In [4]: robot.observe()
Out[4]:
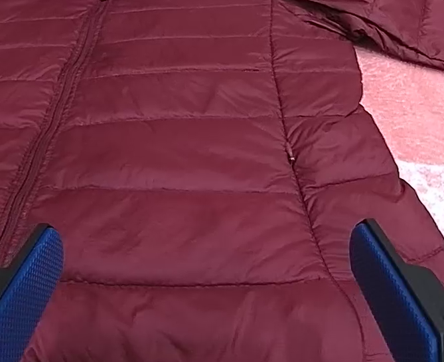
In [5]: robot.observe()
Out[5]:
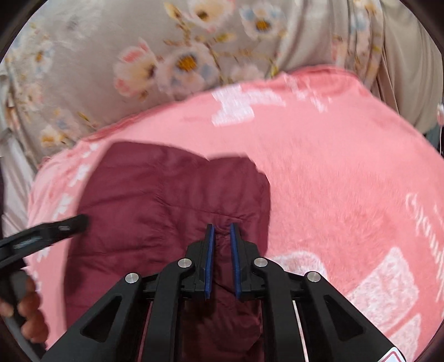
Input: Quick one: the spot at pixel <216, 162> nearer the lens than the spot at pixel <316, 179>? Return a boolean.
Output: true
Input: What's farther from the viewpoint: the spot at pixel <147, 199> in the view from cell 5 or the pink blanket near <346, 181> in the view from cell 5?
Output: pink blanket near <346, 181> in the view from cell 5
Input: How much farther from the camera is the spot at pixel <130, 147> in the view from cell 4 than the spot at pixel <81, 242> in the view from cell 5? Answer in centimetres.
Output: 13.8
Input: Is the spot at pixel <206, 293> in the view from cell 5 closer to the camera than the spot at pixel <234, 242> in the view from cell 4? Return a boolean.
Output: true
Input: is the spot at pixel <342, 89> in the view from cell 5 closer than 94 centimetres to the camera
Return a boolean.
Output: true
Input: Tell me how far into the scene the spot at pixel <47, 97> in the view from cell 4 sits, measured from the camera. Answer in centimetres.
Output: 30.9
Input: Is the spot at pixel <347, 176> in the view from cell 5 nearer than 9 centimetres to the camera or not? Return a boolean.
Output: false
